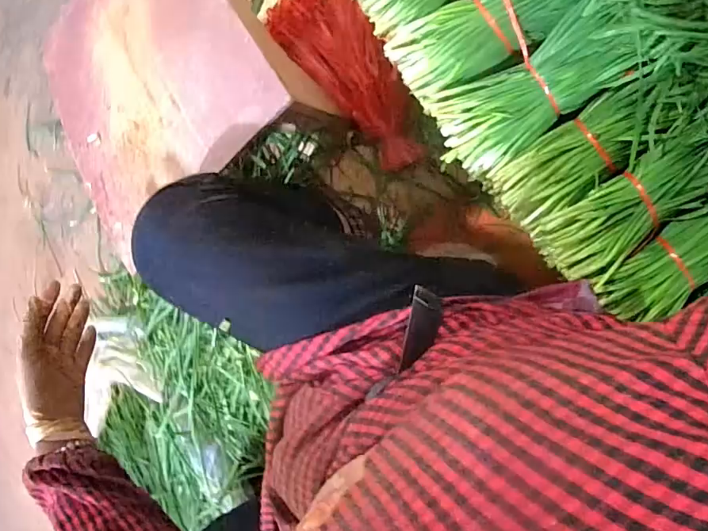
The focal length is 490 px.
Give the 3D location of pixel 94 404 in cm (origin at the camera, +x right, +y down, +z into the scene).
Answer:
(-59.6, 30.2, 94.2)

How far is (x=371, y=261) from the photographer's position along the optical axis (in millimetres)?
437

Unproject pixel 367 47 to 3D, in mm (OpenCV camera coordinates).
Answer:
(7, -340, 718)

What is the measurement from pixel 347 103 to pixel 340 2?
0.169 m

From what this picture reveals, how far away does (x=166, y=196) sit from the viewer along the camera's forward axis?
431 mm

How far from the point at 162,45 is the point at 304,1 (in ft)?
0.894

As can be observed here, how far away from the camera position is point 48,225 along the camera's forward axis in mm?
1199

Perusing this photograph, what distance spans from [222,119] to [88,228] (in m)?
0.722

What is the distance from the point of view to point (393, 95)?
2.394 feet

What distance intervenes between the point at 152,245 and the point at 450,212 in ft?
1.669

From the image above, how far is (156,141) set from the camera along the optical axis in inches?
22.66

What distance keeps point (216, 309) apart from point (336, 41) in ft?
1.627

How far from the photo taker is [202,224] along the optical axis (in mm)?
409

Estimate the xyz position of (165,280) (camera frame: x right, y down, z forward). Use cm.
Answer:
(-17.3, 1.5, 41.8)

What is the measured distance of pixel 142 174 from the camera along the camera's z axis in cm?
59.1

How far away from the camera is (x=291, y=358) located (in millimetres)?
424

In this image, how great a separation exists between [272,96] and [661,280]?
473mm

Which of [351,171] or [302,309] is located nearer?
[302,309]

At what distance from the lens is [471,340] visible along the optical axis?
32.6 cm
